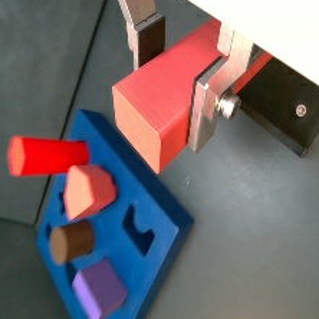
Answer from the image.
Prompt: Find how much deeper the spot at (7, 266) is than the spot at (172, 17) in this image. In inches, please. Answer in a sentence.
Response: That's about 4.8 inches.

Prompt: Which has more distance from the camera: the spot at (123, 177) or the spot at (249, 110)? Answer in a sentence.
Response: The farther one is the spot at (123, 177).

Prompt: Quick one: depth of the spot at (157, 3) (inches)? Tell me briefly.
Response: 13.7 inches or so.

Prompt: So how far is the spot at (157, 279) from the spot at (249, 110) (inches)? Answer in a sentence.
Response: My estimate is 8.0 inches.

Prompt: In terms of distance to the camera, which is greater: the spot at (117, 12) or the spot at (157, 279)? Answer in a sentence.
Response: The spot at (117, 12) is more distant.

